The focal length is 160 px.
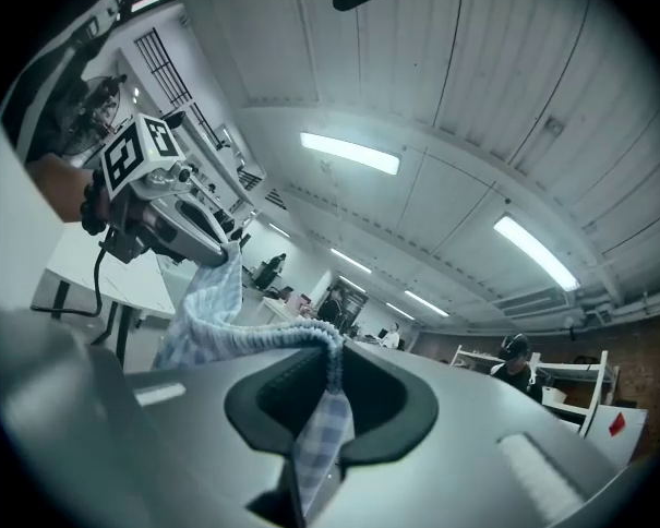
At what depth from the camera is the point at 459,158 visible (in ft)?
3.379

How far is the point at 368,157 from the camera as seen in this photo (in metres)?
1.341

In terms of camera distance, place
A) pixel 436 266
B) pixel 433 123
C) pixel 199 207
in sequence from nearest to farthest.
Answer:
1. pixel 199 207
2. pixel 433 123
3. pixel 436 266

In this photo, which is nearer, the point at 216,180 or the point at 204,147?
the point at 204,147

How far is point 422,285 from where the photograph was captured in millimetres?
3660

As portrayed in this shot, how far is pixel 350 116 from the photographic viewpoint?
132.1cm

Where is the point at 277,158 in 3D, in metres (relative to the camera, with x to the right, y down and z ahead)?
(-1.045, -2.044, 2.802)

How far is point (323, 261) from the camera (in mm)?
4790

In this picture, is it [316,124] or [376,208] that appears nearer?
[316,124]

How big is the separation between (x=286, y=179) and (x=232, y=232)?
5.594 ft

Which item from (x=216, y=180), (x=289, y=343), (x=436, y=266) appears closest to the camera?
(x=289, y=343)

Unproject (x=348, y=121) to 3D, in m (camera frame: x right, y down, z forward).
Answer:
(0.179, -1.514, 1.397)

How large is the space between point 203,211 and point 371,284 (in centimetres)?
478.4

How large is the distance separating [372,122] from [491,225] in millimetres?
1714

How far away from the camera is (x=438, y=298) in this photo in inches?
145.76

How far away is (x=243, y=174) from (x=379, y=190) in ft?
11.564

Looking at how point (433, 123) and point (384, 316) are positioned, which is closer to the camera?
point (433, 123)

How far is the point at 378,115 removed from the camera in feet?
3.830

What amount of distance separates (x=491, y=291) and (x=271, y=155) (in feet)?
16.110

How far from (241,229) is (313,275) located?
2.499m

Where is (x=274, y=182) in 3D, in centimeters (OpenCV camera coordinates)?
(-125.5, -179.8, 333.7)

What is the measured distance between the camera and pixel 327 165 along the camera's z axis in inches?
72.03

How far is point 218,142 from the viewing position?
317.2cm
